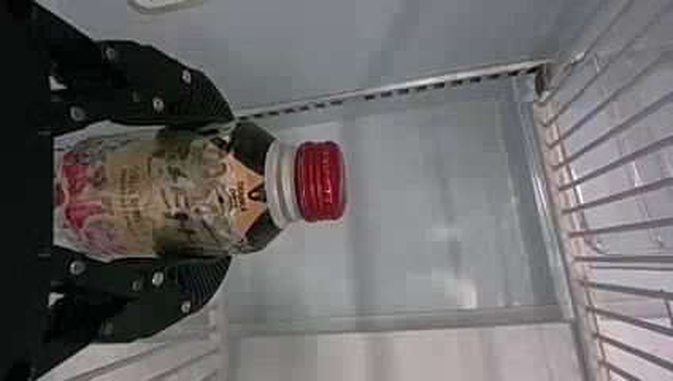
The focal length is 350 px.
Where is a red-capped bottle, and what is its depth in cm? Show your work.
Position in the image: (169, 192)
Endpoints: (197, 132), (202, 254)
Size in pixels = sqrt((202 - 197)^2 + (254 - 132)^2) = 122 px
Real size ≈ 5.5 cm
Distance from the camera = focal length * real size / size in pixels = 350 * 5.5 / 122 = 15.8 cm
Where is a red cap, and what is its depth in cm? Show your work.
Position in the image: (321, 178)
Endpoints: (320, 143), (320, 219)
Size in pixels = 219 - 143 = 76 px
Real size ≈ 3.2 cm
Distance from the camera = focal length * real size / size in pixels = 350 * 3.2 / 76 = 14.7 cm
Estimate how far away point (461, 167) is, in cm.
29.5
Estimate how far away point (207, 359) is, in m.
0.27
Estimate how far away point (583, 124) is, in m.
0.21
